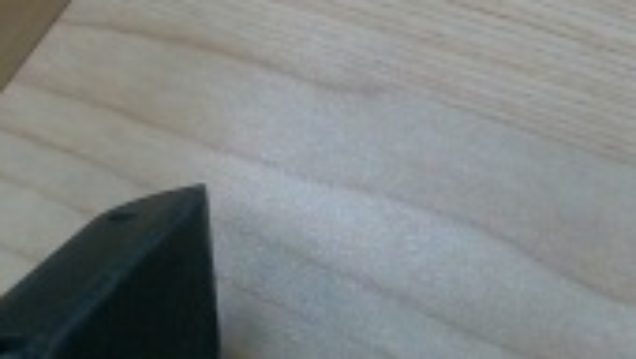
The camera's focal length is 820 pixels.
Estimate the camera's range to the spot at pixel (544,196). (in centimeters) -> 11.1 cm
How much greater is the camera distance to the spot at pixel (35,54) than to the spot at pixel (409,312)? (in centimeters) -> 3.1 cm
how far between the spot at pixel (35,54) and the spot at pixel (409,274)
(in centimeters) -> 7.1 cm
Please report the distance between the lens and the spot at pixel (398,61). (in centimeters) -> 12.6 cm
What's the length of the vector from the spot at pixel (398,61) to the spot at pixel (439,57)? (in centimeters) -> 0.6 cm
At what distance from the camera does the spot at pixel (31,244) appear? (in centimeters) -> 12.1 cm
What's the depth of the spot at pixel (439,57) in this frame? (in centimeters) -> 12.5 cm
